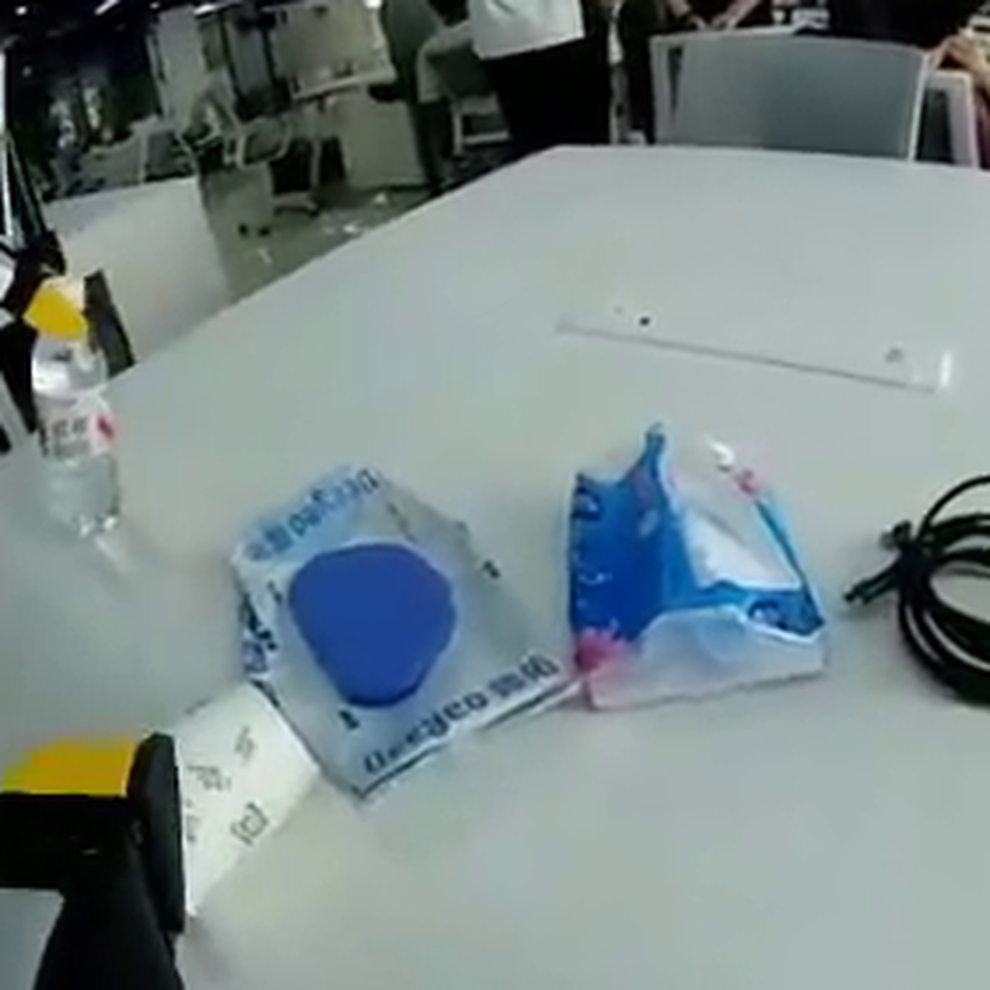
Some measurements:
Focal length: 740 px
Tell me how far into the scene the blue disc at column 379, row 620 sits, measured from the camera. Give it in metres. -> Approximately 0.353 m.
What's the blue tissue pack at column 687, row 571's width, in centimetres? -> Approximately 11.1 cm.
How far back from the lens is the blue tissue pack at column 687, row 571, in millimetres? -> Approximately 295 mm.
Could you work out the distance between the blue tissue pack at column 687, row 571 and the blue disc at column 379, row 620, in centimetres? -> Approximately 16.2 cm.
